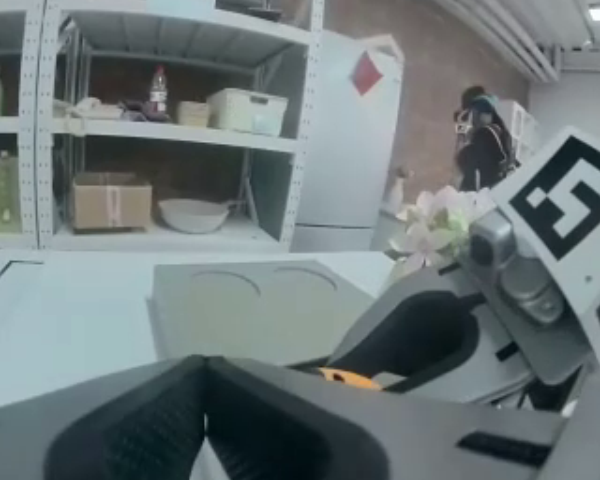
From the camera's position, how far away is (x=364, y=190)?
55.79 inches

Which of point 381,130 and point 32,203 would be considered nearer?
point 32,203

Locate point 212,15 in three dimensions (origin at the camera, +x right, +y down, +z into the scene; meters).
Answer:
(-0.236, -0.756, 0.763)

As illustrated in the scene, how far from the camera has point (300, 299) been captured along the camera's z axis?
312 millimetres

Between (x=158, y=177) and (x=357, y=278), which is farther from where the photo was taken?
(x=158, y=177)

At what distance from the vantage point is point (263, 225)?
140.5 cm

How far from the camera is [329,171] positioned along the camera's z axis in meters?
1.278

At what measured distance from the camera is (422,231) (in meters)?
0.349

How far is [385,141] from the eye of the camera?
1378 millimetres

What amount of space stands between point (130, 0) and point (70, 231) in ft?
2.772

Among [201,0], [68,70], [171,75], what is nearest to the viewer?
[201,0]

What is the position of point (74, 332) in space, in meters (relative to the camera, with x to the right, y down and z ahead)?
(-0.216, 0.100, 0.214)

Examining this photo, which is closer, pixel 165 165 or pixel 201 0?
pixel 201 0

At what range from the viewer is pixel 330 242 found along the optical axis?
1427 millimetres

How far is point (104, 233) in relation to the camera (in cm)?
85.4

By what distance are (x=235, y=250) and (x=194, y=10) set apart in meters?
0.889

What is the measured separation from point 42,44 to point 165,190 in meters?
0.993

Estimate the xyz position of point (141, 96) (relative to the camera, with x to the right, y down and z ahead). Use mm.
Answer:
(-778, -765, 1203)

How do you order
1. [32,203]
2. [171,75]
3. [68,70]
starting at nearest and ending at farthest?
[32,203]
[68,70]
[171,75]

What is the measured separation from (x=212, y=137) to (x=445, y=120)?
2372mm

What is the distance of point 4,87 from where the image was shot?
0.782 metres

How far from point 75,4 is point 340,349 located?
110.5 cm
